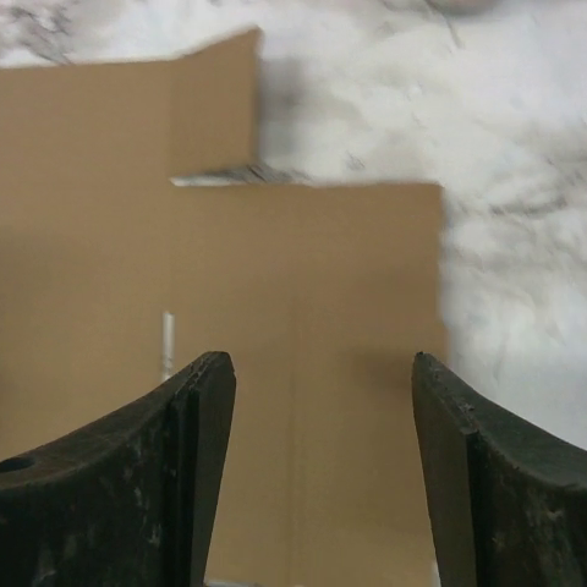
Question: Is the creased cardboard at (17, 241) to the gripper's left or to its right?
[A] right [B] left
Answer: B

Question: the depth at the creased cardboard?
[A] 26 cm [B] 18 cm [C] 8 cm [D] 12 cm
Answer: A

